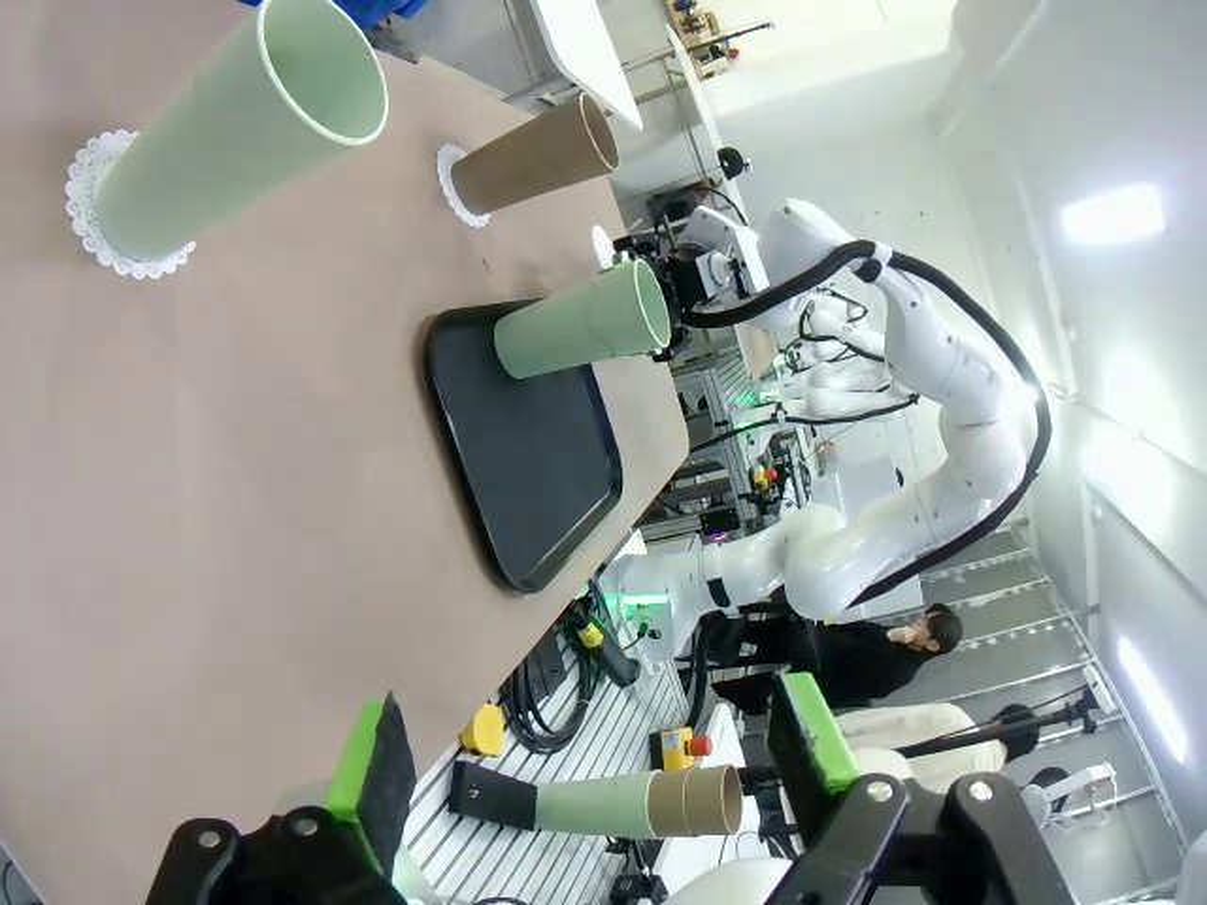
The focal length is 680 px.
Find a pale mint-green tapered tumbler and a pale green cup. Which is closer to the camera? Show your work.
Pale mint-green tapered tumbler: at (249, 149), depth ~ 24.4 cm
Pale green cup: at (613, 315), depth ~ 59.7 cm
Depths: 24.4 < 59.7
Closer to the camera: pale mint-green tapered tumbler
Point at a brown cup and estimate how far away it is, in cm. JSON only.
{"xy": [559, 149], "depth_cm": 59.9}
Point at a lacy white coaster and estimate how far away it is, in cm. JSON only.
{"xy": [102, 149], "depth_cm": 28.5}
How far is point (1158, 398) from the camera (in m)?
2.463
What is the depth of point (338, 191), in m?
0.485
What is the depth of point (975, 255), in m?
4.461
